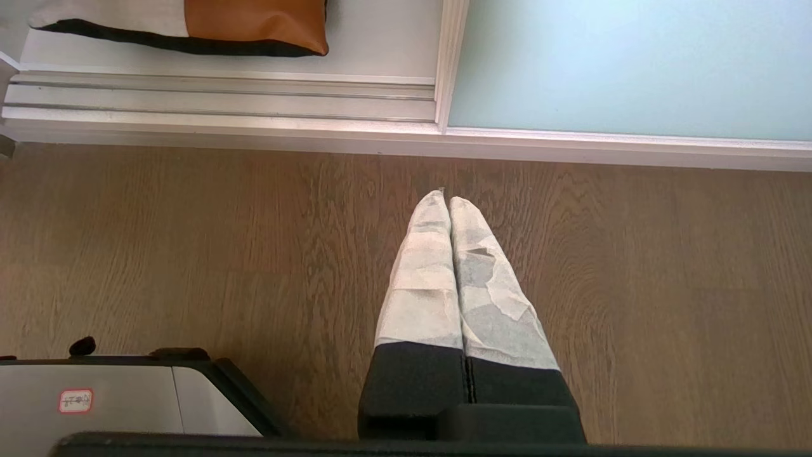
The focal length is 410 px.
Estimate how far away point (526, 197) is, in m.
0.74
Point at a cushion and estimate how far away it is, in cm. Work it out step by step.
Pixel: (226, 27)
Edge pixels: (33, 28), (324, 28)
Size in pixels = 324 − 33 = 291 px
Physical size ≈ 43.2 cm
Distance from the camera = focal length × physical size ÷ size in pixels = 410 × 43.2 ÷ 291 = 60.9 cm
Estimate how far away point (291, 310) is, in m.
0.70
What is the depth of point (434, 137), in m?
0.71
